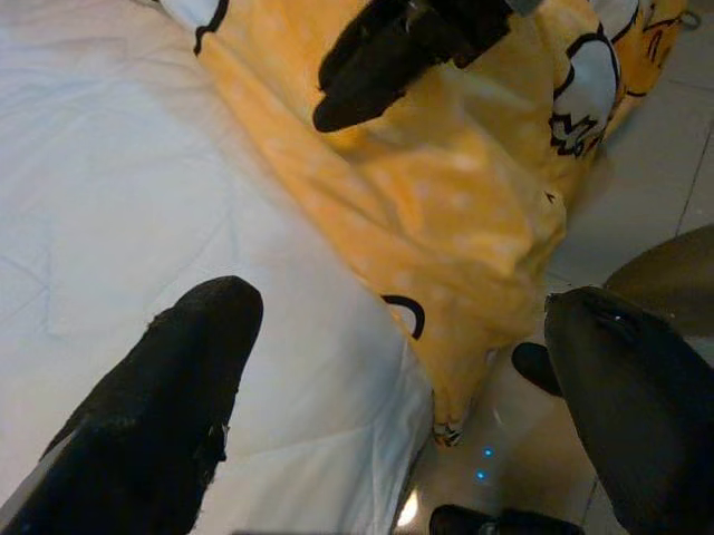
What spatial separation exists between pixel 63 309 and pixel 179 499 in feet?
0.812

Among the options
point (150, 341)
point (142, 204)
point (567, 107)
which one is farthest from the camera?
point (567, 107)

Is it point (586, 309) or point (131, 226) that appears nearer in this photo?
point (586, 309)

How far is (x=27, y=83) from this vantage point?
34.4cm

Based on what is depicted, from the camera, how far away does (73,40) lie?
355 millimetres

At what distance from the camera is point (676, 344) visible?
0.073m

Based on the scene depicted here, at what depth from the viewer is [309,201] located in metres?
0.274

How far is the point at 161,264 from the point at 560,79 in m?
0.289

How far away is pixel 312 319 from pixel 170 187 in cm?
12.7

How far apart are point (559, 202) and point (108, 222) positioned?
32.6cm

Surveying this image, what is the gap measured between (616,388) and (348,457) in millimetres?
207

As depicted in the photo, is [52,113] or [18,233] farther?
[52,113]

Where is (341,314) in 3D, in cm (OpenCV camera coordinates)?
(-1.0, 2.5, 26.3)

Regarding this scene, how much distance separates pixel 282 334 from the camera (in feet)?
0.832

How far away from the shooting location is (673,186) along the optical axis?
890 millimetres

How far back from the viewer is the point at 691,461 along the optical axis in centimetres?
6.1

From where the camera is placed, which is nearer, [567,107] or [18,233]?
[18,233]

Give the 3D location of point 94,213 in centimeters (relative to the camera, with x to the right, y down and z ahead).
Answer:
(-16.7, -3.7, 28.8)

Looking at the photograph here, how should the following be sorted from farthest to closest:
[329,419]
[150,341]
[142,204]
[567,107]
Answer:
[567,107] → [142,204] → [329,419] → [150,341]

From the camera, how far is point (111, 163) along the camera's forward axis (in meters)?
0.302

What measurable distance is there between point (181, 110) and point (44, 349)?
0.173 metres

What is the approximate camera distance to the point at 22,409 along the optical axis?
24.5 centimetres

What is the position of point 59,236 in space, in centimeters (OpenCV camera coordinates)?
(-18.7, -2.2, 28.4)
